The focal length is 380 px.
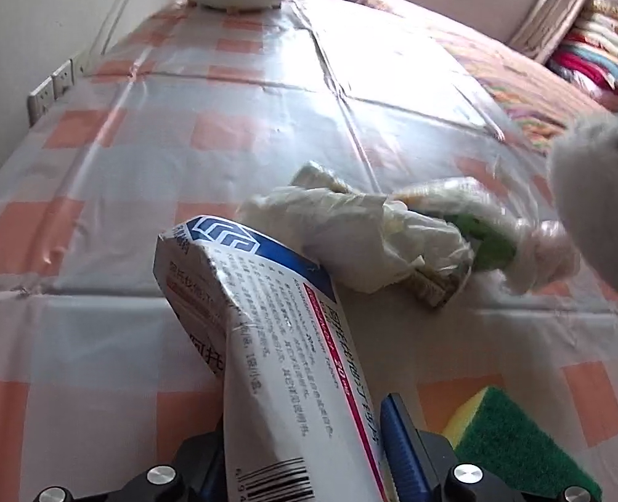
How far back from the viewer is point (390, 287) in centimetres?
19.7

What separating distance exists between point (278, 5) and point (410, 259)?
679 mm

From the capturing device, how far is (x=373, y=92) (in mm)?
388

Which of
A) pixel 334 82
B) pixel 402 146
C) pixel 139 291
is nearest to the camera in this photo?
pixel 139 291

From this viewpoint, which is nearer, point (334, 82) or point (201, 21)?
point (334, 82)

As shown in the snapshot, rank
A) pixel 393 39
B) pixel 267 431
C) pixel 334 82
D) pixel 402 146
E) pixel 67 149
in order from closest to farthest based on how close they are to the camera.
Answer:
pixel 267 431 → pixel 67 149 → pixel 402 146 → pixel 334 82 → pixel 393 39

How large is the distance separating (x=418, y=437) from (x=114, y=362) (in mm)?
118

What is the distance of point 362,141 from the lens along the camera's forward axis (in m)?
0.300

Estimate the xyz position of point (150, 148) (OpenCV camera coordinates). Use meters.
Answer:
(-0.106, -0.072, 0.233)

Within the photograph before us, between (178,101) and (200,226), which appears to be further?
(178,101)

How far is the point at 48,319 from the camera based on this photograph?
0.137 meters

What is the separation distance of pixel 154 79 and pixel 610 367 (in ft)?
1.472

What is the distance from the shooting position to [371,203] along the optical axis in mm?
153

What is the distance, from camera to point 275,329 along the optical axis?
96 mm

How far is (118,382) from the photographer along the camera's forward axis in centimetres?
12.9

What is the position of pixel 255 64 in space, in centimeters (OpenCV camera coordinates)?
(-5.8, -20.5, 37.3)

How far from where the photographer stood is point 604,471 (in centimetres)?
14.4

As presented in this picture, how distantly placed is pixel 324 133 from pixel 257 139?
0.058m

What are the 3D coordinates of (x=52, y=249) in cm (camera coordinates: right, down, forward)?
(-13.1, -0.5, 16.2)

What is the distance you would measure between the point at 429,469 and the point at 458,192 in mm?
152

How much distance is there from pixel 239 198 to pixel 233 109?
114mm

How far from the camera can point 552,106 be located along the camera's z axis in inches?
27.14
